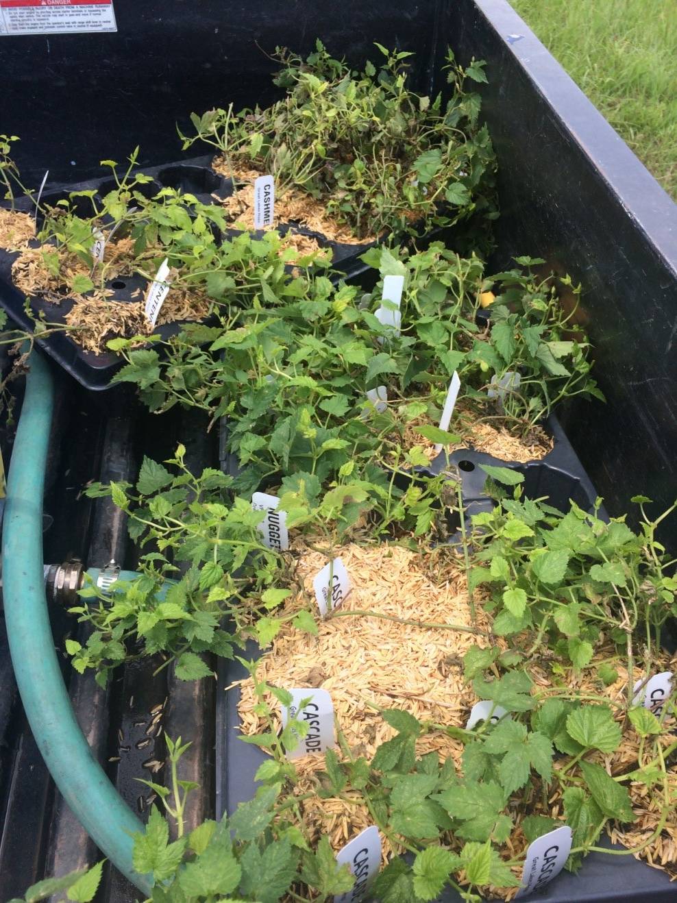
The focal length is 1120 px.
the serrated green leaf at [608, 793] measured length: 0.05 metres
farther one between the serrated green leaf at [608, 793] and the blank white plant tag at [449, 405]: The blank white plant tag
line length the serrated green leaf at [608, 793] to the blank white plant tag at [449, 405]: 0.38 metres
